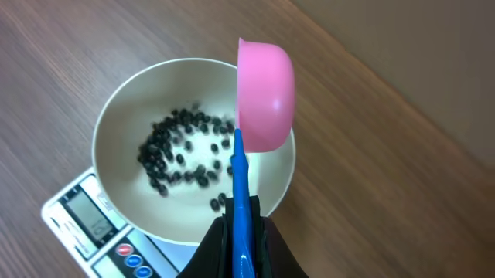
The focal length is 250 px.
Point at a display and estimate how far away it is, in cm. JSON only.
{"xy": [97, 224], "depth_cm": 24.8}
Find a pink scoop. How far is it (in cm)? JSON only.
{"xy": [265, 104], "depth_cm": 13.2}
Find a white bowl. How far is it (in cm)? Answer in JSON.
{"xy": [182, 81], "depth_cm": 25.5}
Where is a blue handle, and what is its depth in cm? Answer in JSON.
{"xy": [244, 224], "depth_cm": 7.7}
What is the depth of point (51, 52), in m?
0.33
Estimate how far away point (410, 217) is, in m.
0.34
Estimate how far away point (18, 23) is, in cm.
33.6
